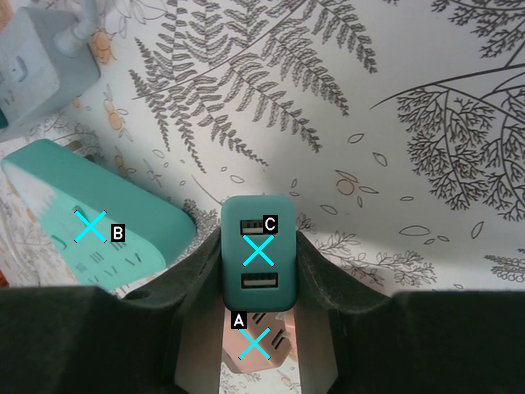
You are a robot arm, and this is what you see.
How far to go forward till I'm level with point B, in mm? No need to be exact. 34
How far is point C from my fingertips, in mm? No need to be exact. 33
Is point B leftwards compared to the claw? yes
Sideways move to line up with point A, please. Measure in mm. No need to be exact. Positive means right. -3
